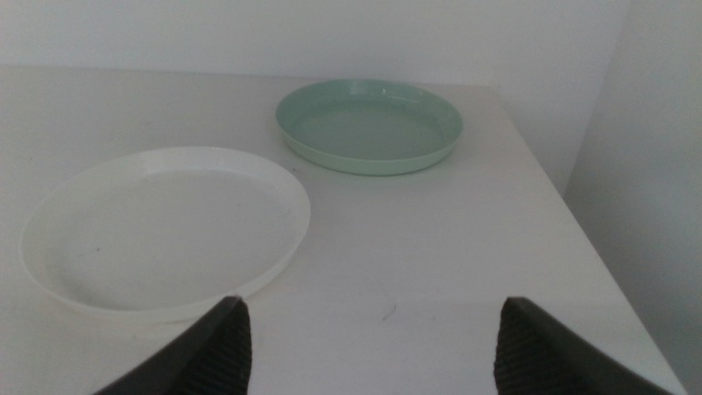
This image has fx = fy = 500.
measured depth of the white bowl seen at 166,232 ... 37 cm
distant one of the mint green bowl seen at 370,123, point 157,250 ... The mint green bowl seen at 370,123
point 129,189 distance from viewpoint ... 41 cm
